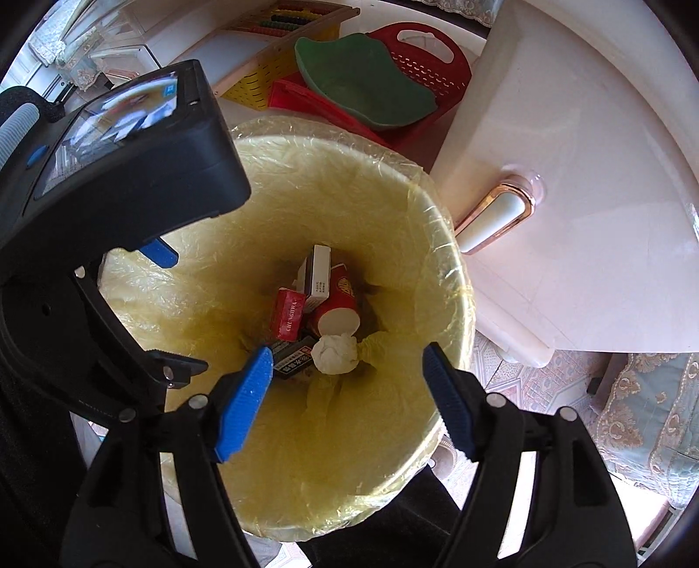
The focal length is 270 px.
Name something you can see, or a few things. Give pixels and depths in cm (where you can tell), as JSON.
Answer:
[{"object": "green tray", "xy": [362, 83], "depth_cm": 31.6}, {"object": "white table", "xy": [568, 174]}, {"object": "tissue", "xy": [333, 354]}, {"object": "curtain", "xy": [646, 414]}, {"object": "yellow basket", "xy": [271, 70]}, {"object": "red basket", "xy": [432, 57]}]

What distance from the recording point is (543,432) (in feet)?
0.17

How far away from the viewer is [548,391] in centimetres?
48.4

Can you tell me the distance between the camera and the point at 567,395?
1.569ft

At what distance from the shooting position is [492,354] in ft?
1.64

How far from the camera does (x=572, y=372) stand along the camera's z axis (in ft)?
1.60
